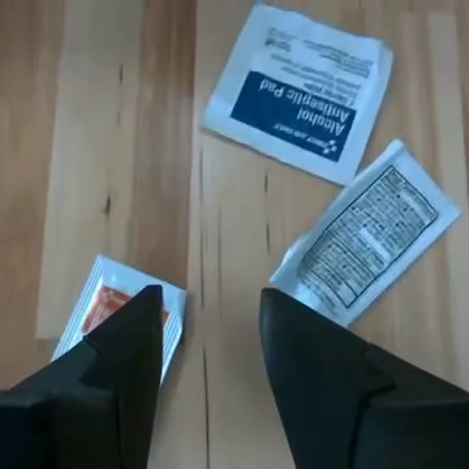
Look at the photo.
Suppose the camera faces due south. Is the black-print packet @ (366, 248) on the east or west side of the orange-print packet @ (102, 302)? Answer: west
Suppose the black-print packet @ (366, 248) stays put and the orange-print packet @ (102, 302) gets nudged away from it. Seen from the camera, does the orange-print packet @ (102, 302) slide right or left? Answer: left
